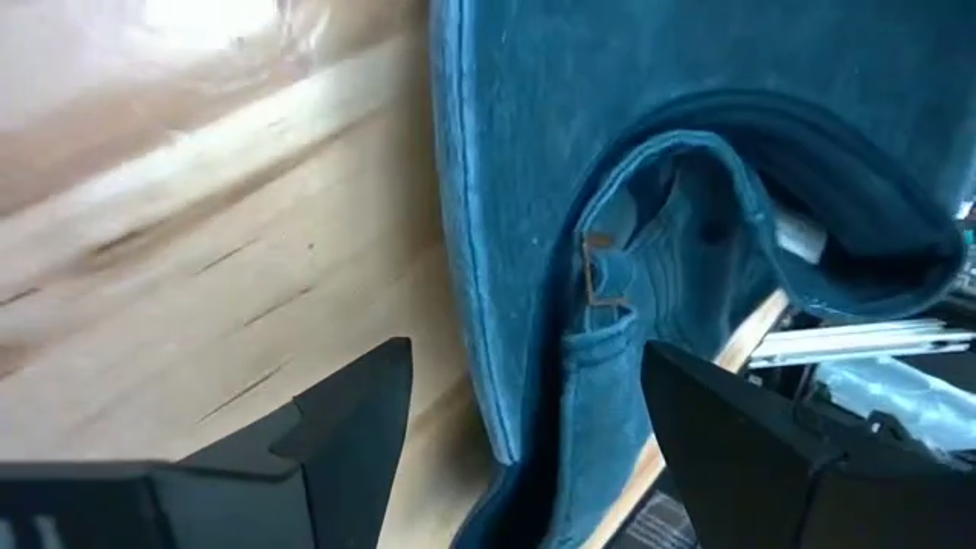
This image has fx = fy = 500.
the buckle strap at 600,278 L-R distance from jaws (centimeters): right: 1.7
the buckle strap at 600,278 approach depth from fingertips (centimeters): 2.1
